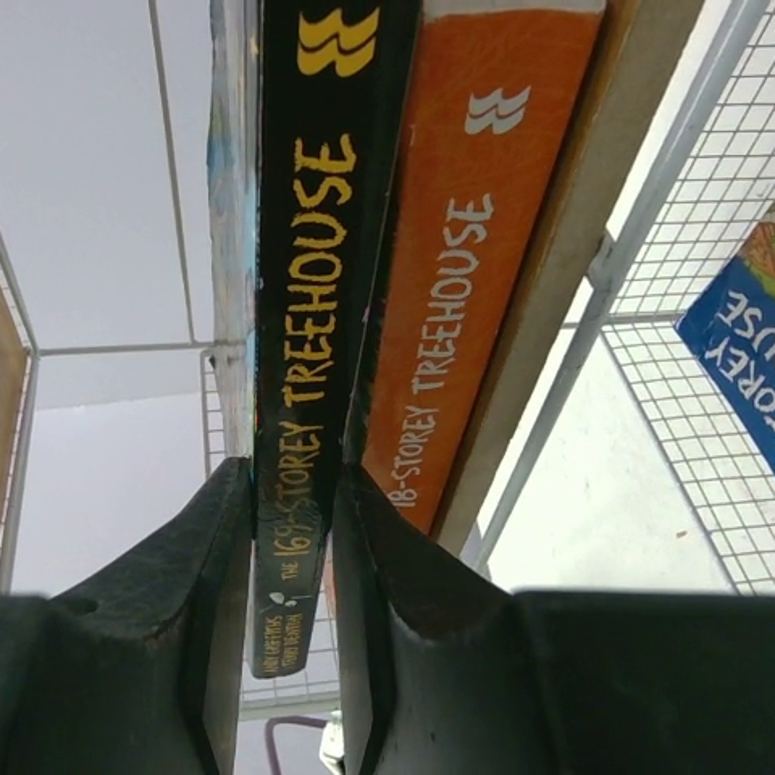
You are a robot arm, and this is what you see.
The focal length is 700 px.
- Distance, please: fingertips to the orange book located at (504, 55).
- 9.1 centimetres
